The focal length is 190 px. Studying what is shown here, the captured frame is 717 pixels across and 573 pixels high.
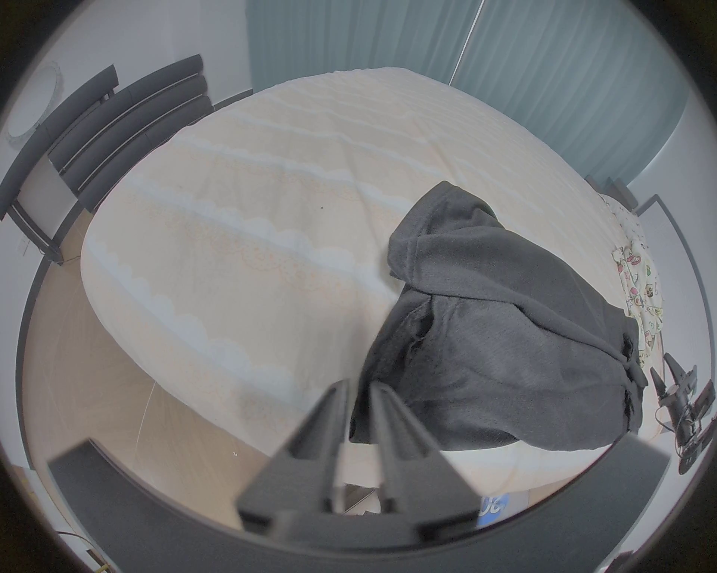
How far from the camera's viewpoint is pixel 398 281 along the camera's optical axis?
116 millimetres

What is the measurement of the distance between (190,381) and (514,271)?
21.1 centimetres

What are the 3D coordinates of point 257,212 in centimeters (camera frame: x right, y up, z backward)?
(-7.0, 5.2, -12.3)

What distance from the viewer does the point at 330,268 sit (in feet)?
0.374

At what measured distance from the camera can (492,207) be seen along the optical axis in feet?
0.588

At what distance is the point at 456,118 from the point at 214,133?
46.6cm

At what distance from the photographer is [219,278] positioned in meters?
0.100

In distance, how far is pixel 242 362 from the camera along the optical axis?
0.282 ft

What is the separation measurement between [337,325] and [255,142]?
8.33 inches

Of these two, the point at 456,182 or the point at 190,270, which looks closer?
the point at 190,270

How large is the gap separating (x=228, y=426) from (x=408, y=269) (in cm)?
13.1

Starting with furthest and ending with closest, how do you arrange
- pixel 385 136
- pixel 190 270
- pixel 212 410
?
1. pixel 385 136
2. pixel 190 270
3. pixel 212 410

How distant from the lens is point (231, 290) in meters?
0.099

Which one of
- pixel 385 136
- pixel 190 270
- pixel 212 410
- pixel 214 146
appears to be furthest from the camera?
pixel 385 136

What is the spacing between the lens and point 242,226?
0.381 ft

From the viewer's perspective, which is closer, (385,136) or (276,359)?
(276,359)

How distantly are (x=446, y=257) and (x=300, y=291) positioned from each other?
86mm

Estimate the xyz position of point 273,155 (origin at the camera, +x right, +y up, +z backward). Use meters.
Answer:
(-0.081, 0.126, -0.156)

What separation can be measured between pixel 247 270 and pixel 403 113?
1.171 feet

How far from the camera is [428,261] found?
0.356 feet

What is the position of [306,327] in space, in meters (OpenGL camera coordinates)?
(-0.026, -0.021, -0.098)

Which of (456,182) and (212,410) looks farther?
(456,182)

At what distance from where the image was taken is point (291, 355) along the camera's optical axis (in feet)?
0.300
